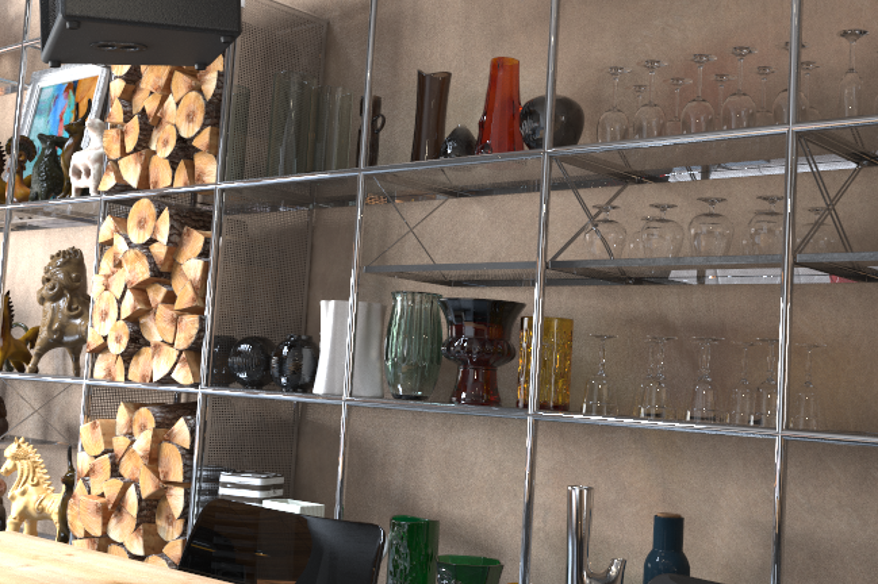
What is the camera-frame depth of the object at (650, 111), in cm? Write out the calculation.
Edge pixels: (648, 59), (649, 139)
True span parallel to the image plane: about 17.0 cm
Span in pixels = sqrt((649 - 648)^2 + (139 - 59)^2) = 80 px
Focal length: about 1200 px
Depth = focal length * true span / span in pixels = 1200 * 17.0 / 80 = 255.0 cm
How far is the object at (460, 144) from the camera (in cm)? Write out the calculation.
Edge pixels: (440, 148), (476, 148)
True span parallel to the image plane: about 8.9 cm
Span in pixels = 476 - 440 = 36 px
Depth = focal length * true span / span in pixels = 1200 * 8.9 / 36 = 296.7 cm
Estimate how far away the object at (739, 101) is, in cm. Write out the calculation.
Edge pixels: (738, 45), (738, 129)
True span parallel to the image plane: about 16.9 cm
Span in pixels = 129 - 45 = 84 px
Depth = focal length * true span / span in pixels = 1200 * 16.9 / 84 = 241.4 cm
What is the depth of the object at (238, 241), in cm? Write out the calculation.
Edge pixels: (176, 252), (282, 249)
True span parallel to the image plane: about 31.1 cm
Span in pixels = sqrt((282 - 176)^2 + (252 - 249)^2) = 106 px
Depth = focal length * true span / span in pixels = 1200 * 31.1 / 106 = 352.1 cm
